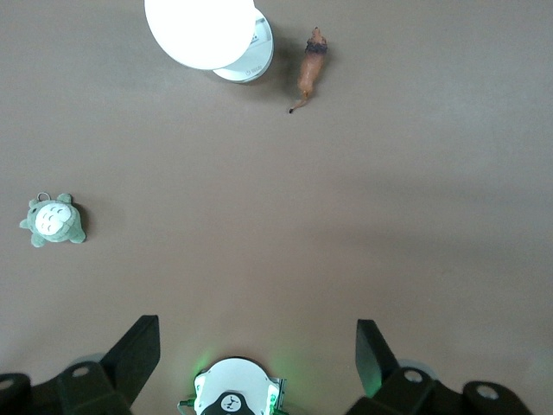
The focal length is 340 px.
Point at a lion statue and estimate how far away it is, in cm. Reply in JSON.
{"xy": [310, 65], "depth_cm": 51.7}
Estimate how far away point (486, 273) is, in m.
0.662
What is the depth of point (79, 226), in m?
0.649
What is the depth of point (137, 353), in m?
0.129
